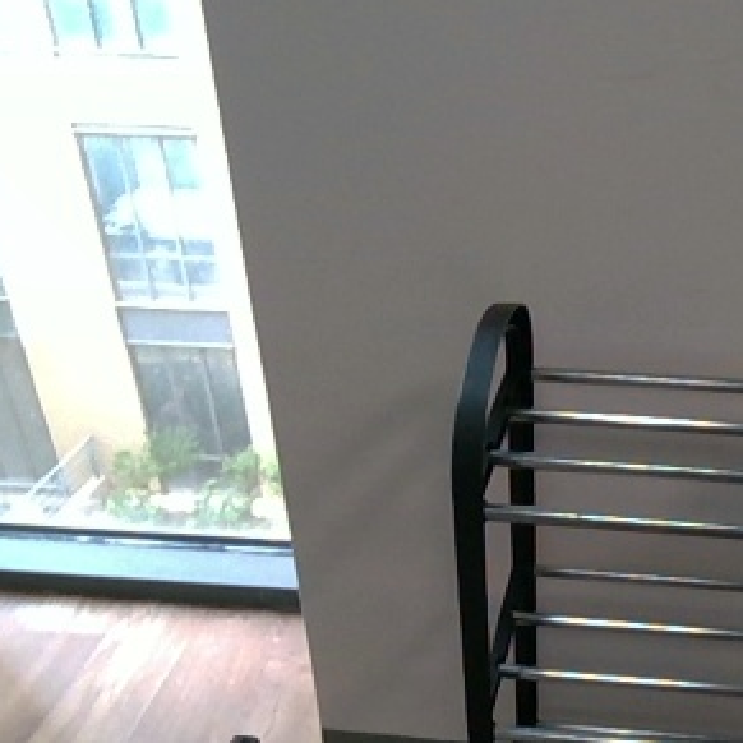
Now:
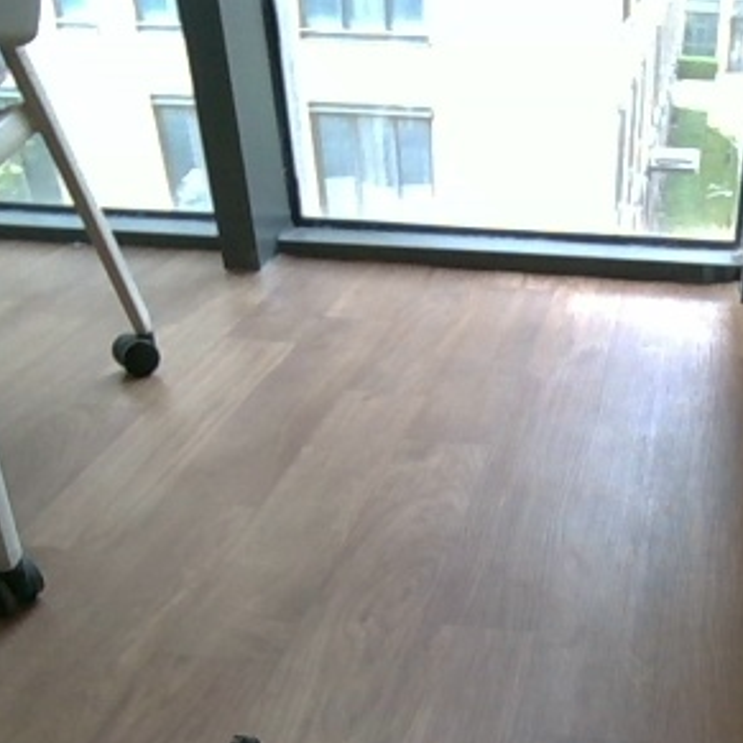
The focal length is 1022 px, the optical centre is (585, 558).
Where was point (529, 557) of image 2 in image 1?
hidden
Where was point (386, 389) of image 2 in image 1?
hidden
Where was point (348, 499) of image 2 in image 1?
hidden
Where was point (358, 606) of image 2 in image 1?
hidden
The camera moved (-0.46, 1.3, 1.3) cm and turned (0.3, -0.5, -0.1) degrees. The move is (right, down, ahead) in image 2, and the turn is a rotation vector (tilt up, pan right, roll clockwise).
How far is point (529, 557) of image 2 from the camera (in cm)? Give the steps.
Match in image 1: hidden, so can't triangulate
Estimated depth ~ 102.3 cm
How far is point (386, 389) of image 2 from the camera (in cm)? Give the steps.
Match in image 1: hidden, so can't triangulate
Estimated depth ~ 138.1 cm
